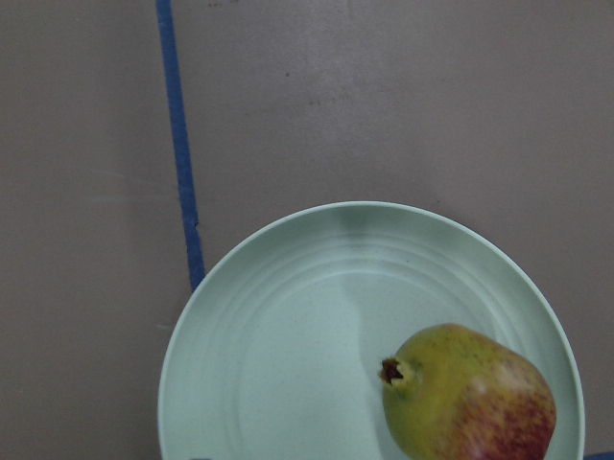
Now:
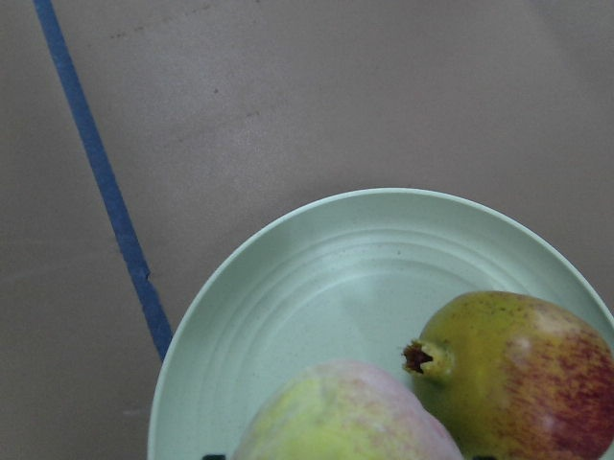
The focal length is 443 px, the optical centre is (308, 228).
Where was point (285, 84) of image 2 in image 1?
[351, 80]
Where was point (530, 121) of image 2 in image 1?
[579, 164]
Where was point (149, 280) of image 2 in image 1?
[196, 228]
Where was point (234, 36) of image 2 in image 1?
[317, 23]
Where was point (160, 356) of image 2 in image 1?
[192, 291]
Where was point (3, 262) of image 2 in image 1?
[91, 186]
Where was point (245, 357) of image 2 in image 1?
[254, 312]
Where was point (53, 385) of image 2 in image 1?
[110, 291]
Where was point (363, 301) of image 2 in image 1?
[363, 293]
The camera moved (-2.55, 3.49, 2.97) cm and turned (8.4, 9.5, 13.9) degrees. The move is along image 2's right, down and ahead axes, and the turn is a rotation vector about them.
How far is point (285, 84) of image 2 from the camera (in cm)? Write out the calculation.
In image 1: (351, 80)
Lens distortion: small
Without the rotation = (351, 80) rotated by (-8.4, -9.5, -13.9) degrees = (250, 151)
Disparity in y = 151 − 84 = 67 px
Pixels from centre = 151 − 228 = -77 px
Depth = (focal length × move down − pixels from centre × move ahead) ÷ disparity = (443 × 3.49 − (-77) × 2.97) ÷ 67 = (1546.07 − (-228.69)) ÷ 67 = 1774.76 ÷ 67 = 26.5 cm
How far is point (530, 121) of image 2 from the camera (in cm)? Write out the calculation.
In image 1: (579, 164)
Lens distortion: small
Without the rotation = (579, 164) rotated by (-8.4, -9.5, -13.9) degrees = (470, 183)
Disparity in y = 183 − 121 = 62 px
Pixels from centre = 183 − 228 = -45 px
Depth = (focal length × move down − pixels from centre × move ahead) ÷ disparity = (443 × 3.49 − (-45) × 2.97) ÷ 62 = (1546.07 − (-133.65)) ÷ 62 = 1679.72 ÷ 62 = 27.1 cm
